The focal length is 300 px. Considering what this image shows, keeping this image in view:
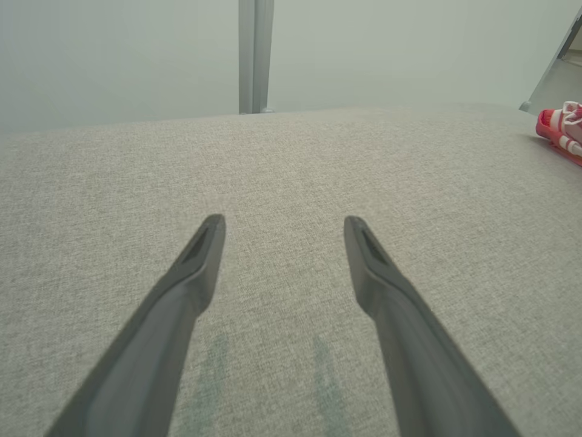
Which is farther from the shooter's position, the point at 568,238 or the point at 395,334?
the point at 568,238

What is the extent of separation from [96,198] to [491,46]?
106.5 cm

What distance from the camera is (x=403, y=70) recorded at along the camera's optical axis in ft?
2.540

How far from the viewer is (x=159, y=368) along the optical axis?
2.36 inches

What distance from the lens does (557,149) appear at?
36.3 cm

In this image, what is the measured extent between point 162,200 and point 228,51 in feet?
1.617

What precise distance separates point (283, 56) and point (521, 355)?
0.653 metres

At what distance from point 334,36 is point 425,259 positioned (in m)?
0.628

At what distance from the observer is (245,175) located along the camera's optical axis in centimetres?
24.0

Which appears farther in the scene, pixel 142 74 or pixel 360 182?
pixel 142 74

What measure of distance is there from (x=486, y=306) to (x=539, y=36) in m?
1.128

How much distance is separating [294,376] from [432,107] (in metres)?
0.465

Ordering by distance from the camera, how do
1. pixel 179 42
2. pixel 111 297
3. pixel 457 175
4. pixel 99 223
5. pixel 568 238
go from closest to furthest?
pixel 111 297 < pixel 99 223 < pixel 568 238 < pixel 457 175 < pixel 179 42

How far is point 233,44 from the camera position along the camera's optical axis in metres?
0.569

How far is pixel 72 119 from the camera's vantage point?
1.755 ft

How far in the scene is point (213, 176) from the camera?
0.772 feet

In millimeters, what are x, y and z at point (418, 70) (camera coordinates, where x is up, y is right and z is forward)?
(400, 342, 790)

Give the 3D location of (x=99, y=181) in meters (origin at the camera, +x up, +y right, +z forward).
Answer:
(0.029, -0.146, 0.215)

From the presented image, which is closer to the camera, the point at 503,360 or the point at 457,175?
the point at 503,360

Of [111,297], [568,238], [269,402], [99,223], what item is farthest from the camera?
[568,238]

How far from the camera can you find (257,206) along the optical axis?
213mm

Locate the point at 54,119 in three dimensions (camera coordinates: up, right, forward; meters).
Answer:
(0.189, -0.451, 0.522)

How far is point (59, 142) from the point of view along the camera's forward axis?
262 mm
